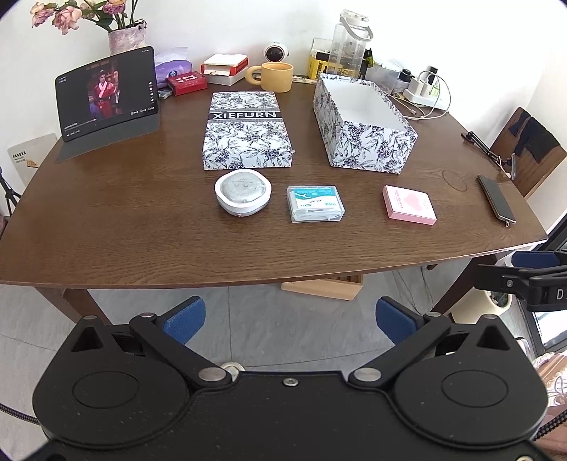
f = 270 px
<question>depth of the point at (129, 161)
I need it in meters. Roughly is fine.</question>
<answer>0.44 m</answer>
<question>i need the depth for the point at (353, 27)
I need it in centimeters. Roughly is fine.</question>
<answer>55 cm</answer>
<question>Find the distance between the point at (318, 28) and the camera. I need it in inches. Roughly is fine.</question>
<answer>27 in</answer>
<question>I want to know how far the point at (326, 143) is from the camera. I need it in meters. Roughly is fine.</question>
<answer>0.51 m</answer>
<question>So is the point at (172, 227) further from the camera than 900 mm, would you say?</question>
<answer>Nope</answer>
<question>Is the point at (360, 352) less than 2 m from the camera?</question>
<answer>Yep</answer>
